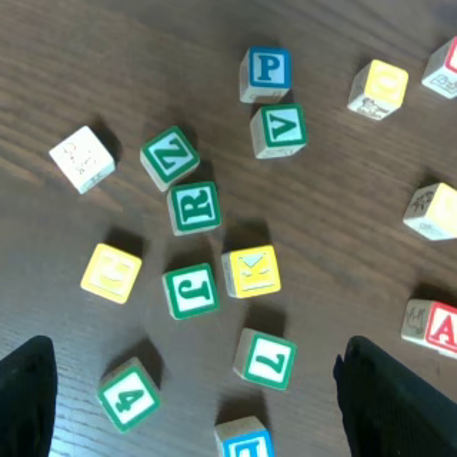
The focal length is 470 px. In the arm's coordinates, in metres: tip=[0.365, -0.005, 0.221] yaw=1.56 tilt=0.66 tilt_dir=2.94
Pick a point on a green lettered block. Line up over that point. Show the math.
Green lettered block: pixel (189, 284)
Spot straight below the gripper: (142, 313)
Error right in the image ≈ 0.028 m
Error up in the image ≈ 0.019 m
Image right, in the arm's axes = (cos(yaw), sin(yaw)) = (cos(1.56), sin(1.56)) = (0.011, 1.000)
Image up, in the arm's axes = (-sin(yaw), cos(yaw)) = (-1.000, 0.011)
Move = error right × image right + error up × image up = 0.028 × (0.011, 1.000) + 0.019 × (-1.000, 0.011) = (-0.019, 0.028) m
New position = tip + move = (0.365, -0.005) + (-0.019, 0.028) = (0.346, 0.023) m
Distance to move = √((-0.019)² + 0.028²) = 0.034 m
Already lined up (within 0.02 m)? 0.034 ≥ 0.02, so no
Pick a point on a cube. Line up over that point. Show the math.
Cube: pixel (266, 352)
Spot straight below the gripper: (142, 313)
Error right in the image ≈ 0.077 m
Error up in the image ≈ -0.022 m
Image right, in the arm's axes = (cos(yaw), sin(yaw)) = (cos(1.56), sin(1.56)) = (0.011, 1.000)
Image up, in the arm's axes = (-sin(yaw), cos(yaw)) = (-1.000, 0.011)
Move = error right × image right + error up × image up = 0.077 × (0.011, 1.000) + (-0.022) × (-1.000, 0.011) = (0.023, 0.077) m
New position = tip + move = (0.365, -0.005) + (0.023, 0.077) = (0.388, 0.072) m
Distance to move = √(0.023² + 0.077²) = 0.080 m
Already lined up (within 0.02 m)? 0.080 ≥ 0.02, so no
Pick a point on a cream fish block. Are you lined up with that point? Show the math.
Cream fish block: pixel (380, 83)
Spot straight below the gripper: (142, 313)
Error right in the image ≈ 0.164 m
Error up in the image ≈ 0.165 m
Image right, in the arm's axes = (cos(yaw), sin(yaw)) = (cos(1.56), sin(1.56)) = (0.011, 1.000)
Image up, in the arm's axes = (-sin(yaw), cos(yaw)) = (-1.000, 0.011)
Move = error right × image right + error up × image up = 0.164 × (0.011, 1.000) + 0.165 × (-1.000, 0.011) = (-0.163, 0.166) m
New position = tip + move = (0.365, -0.005) + (-0.163, 0.166) = (0.202, 0.161) m
Distance to move = √((-0.163)² + 0.166²) = 0.233 m
Lined up (within 0.02 m)? 0.233 ≥ 0.02, so no
